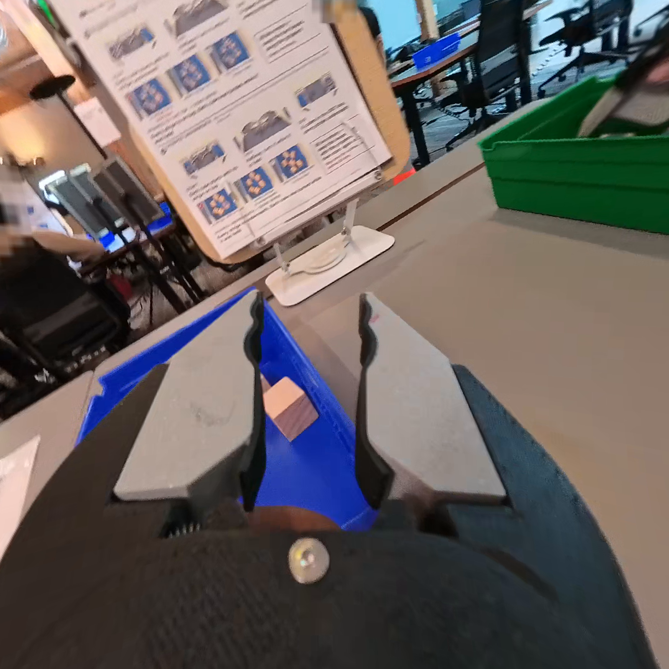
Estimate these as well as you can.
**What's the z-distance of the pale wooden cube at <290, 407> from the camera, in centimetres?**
Approximately 31.8 centimetres.

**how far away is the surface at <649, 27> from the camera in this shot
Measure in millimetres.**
Maybe 3551 millimetres.

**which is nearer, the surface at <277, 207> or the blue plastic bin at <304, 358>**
The blue plastic bin at <304, 358> is nearer the lens.

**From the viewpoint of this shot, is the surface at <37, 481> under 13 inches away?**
nope

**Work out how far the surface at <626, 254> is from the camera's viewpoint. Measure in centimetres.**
Estimated at 36.2 centimetres.

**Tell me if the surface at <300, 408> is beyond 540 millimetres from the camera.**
nope

